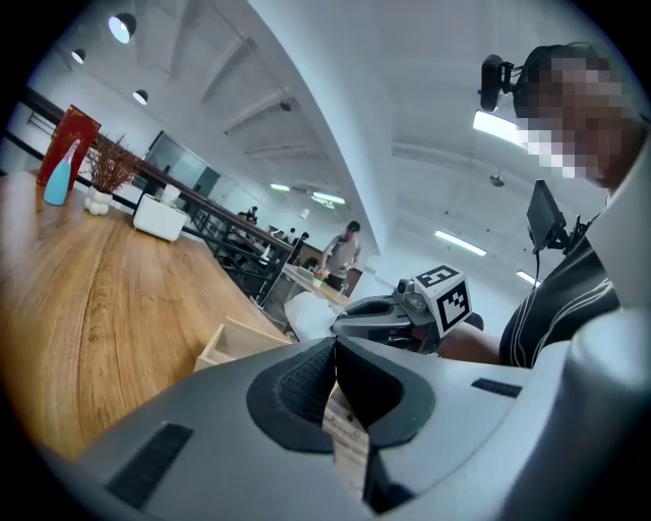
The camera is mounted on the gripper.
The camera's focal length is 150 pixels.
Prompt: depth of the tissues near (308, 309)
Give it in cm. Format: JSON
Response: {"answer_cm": 19.1}

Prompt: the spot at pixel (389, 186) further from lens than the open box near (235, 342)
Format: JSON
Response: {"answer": true}

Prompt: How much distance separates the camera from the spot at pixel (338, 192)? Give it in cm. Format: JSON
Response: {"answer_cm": 452.0}

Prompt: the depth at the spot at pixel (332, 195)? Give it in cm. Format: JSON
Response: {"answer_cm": 433.5}

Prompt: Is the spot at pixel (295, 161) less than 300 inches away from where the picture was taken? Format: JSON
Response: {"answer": true}

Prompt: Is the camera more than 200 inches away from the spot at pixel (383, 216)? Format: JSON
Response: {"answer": false}

